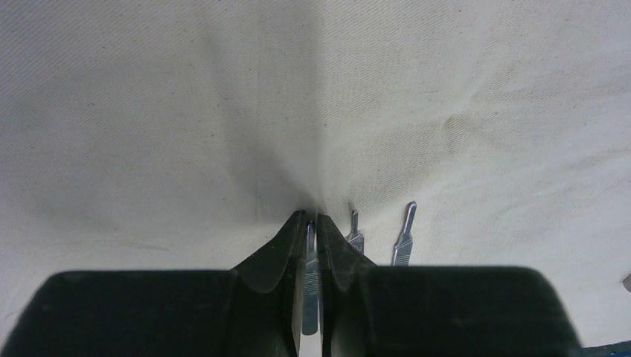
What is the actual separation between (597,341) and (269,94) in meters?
0.426

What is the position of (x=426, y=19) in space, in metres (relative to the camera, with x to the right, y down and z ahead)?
(0.034, -0.049, 0.097)

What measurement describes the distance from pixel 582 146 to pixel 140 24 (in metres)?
0.178

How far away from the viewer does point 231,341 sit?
1.43 inches

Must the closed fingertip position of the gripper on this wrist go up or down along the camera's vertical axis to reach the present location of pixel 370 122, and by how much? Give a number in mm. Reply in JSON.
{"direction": "up", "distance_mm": 39}

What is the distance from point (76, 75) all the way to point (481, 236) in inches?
7.60

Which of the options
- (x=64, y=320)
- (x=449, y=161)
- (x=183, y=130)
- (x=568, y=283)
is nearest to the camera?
(x=64, y=320)

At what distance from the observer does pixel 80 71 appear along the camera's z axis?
0.093 meters

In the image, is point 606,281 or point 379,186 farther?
point 606,281

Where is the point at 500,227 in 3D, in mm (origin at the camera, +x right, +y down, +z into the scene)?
(101, 25, 174)

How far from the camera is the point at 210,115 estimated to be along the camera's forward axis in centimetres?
10.8

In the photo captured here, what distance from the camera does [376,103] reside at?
113mm

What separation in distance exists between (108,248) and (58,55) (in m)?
0.087

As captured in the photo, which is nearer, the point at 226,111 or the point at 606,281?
the point at 226,111

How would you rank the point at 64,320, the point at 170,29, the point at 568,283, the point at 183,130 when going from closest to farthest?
the point at 64,320, the point at 170,29, the point at 183,130, the point at 568,283

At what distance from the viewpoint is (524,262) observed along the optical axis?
0.665 feet

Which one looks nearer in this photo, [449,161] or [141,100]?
[141,100]

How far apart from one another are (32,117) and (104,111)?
22mm

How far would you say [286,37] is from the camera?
9.5 centimetres

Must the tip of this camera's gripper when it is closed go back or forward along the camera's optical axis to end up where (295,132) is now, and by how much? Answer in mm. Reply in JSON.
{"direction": "back", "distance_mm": 33}

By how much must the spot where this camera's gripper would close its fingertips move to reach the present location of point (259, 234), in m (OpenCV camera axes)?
(-0.024, 0.007, 0.001)

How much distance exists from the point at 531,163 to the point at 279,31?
0.410 feet

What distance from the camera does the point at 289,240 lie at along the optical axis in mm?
105

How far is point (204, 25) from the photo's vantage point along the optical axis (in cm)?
9.0

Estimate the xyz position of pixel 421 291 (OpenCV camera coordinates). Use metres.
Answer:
(0.011, 0.011, 0.032)

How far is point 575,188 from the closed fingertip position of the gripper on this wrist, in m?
0.135

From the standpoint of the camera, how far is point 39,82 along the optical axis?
0.093 metres
